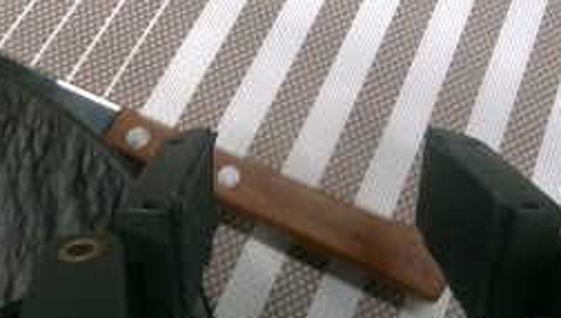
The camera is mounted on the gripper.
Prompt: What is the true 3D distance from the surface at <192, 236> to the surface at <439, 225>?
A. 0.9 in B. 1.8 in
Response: B. 1.8 in

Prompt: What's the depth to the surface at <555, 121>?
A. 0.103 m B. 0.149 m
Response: B. 0.149 m

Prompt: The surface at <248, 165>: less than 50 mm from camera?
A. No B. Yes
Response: A. No

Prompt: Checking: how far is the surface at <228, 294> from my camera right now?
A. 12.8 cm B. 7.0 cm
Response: A. 12.8 cm

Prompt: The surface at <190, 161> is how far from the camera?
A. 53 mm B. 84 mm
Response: B. 84 mm

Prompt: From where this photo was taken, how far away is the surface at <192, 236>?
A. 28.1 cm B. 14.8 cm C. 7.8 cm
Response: C. 7.8 cm

